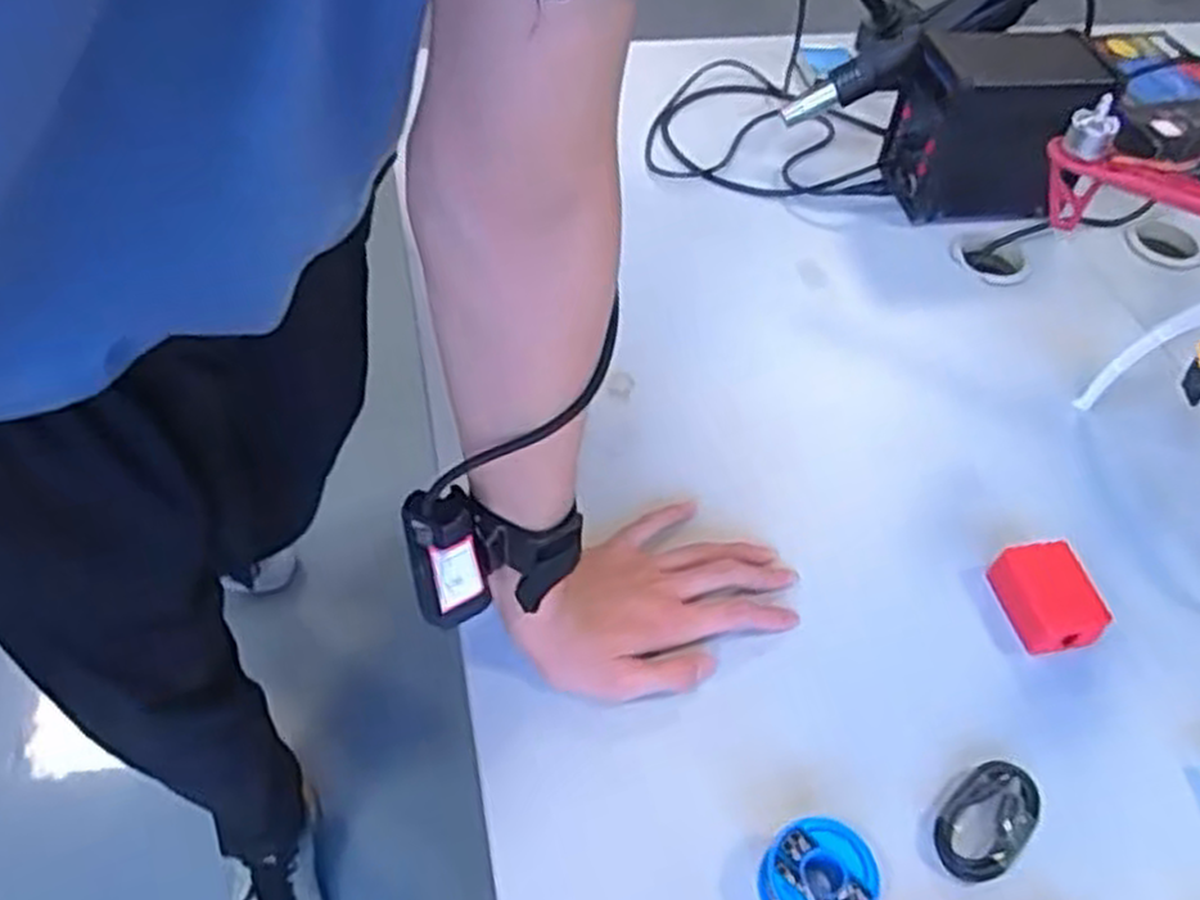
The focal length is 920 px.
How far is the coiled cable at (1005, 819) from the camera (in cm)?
50.3
